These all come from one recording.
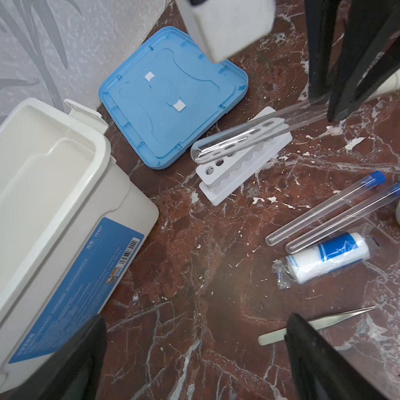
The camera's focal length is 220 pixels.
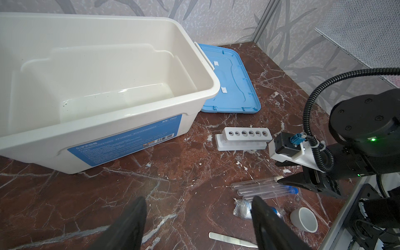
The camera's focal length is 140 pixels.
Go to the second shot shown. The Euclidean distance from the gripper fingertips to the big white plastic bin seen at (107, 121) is 5.8 inches.
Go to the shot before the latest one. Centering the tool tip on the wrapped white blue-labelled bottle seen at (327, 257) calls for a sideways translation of 5.8 inches right.
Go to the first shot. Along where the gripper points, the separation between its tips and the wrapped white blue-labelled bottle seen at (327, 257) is 5.2 inches.
